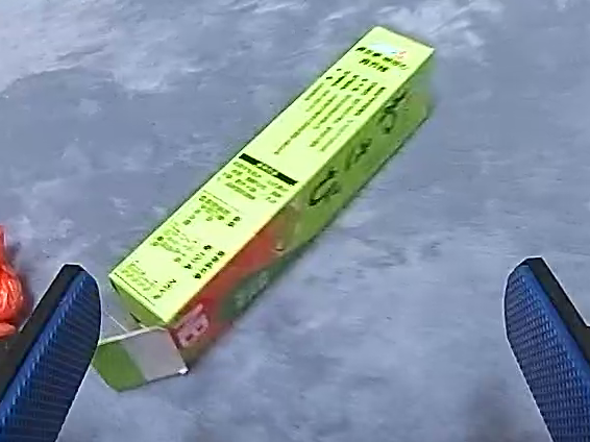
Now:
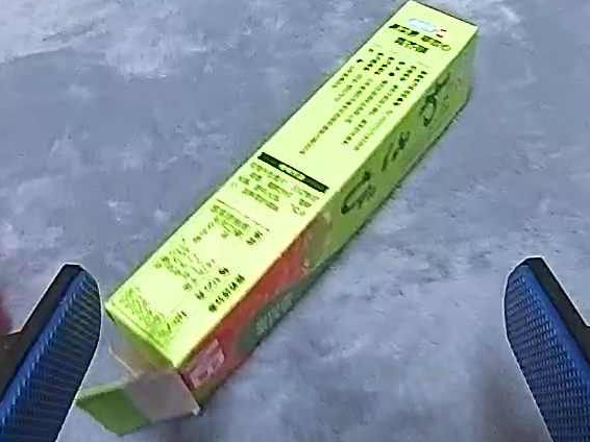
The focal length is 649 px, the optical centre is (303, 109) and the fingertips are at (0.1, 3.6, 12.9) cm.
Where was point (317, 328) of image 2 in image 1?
[288, 304]
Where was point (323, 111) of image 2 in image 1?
[296, 119]
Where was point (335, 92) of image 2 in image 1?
[306, 104]
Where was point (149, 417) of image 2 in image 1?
[144, 375]
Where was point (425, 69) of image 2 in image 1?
[385, 85]
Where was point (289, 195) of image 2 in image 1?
[263, 187]
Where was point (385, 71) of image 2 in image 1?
[349, 87]
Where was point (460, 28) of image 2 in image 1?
[417, 50]
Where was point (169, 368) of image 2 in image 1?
[160, 325]
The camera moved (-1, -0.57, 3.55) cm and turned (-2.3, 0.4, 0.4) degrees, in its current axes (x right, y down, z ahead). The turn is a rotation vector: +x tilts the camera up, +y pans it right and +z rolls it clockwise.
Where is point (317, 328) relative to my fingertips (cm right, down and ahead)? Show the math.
In image 1: (288, 304)
Lens distortion: small
With the camera's turn undone = (288, 304) rotated by (2.3, -0.4, -0.4) degrees = (285, 276)
Disparity in y = 276 - 328 = -52 px
Pixels from centre = 276 - 109 = 167 px
Depth = (focal length * move down - pixels from centre * move ahead) / disparity = (649 * (-0.57) - 167 * 3.55) / (-52) = (-369.93 - 592.85) / (-52) = -962.78 / (-52) = 18.5 cm
Right of the camera: about 0.4 cm
Down from the camera: about 6.5 cm
Offset = (right, down, depth) - fingertips = (0.4, 6.5, 18.5) - (0.1, 3.6, 12.9) = (0.3, 2.9, 5.6) cm
Between the fingers? no
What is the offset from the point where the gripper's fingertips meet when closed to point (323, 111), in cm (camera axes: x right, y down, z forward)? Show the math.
In image 1: (296, 119)
Lens distortion: small
With the camera's turn undone = (296, 119) rotated by (2.3, -0.4, -0.4) degrees = (291, 93)
Disparity in x = 291 - 323 = -32 px
Pixels from centre = 291 - 303 = -12 px
Depth = (focal length * move right - pixels from centre * move ahead) / disparity = (649 * (-1) - (-12) * 3.55) / (-32) = (-649 - (-42.6)) / (-32) = -606.4 / (-32) = 18.9 cm
Right of the camera = (x - centre x) * depth / focal length = (323 - 303) * 18.9 / 649 = 0.6 cm
Down from the camera = (y - centre y) * depth / focal length = (111 - 109) * 18.9 / 649 = 0.1 cm
Offset = (right, down, depth) - fingertips = (0.6, 0.1, 18.9) - (0.1, 3.6, 12.9) = (0.5, -3.5, 6.0) cm
Between the fingers? no
